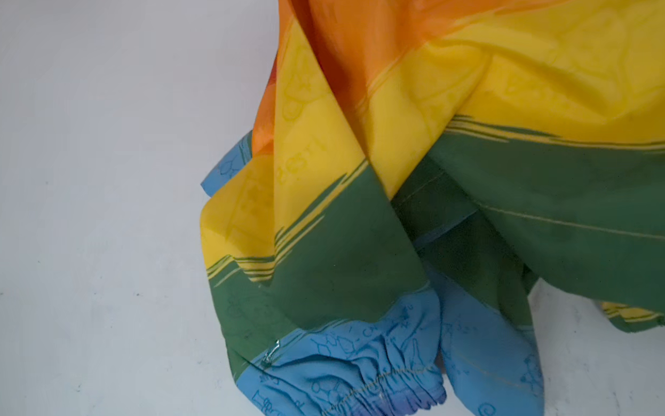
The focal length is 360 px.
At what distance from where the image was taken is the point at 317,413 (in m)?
0.177

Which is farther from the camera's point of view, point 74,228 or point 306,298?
point 74,228

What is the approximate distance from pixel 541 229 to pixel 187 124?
24.3cm

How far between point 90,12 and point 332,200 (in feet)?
1.085

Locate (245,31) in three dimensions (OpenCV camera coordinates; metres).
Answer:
(-0.062, -0.119, 0.279)

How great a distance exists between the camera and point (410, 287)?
5.82 inches

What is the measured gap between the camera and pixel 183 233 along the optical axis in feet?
0.818

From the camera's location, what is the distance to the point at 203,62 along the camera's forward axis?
11.20 inches

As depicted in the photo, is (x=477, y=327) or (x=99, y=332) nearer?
(x=477, y=327)

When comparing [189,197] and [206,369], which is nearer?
[206,369]

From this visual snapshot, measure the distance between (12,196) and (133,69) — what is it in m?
0.139

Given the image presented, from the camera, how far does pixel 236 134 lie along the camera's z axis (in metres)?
0.257

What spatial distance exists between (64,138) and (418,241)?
0.990ft

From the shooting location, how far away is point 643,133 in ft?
0.367

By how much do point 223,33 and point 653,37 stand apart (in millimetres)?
262

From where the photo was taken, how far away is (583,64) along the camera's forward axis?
11.5 cm

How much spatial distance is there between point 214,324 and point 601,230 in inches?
8.09

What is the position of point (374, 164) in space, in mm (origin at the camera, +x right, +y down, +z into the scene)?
(16, -15, 134)

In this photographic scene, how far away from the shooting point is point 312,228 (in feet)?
0.459

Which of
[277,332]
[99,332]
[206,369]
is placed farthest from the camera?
[99,332]

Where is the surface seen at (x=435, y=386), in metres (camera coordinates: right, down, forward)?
(0.048, 0.077, 0.156)

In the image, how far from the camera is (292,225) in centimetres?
14.1

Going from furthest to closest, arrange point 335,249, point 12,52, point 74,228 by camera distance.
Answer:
1. point 12,52
2. point 74,228
3. point 335,249
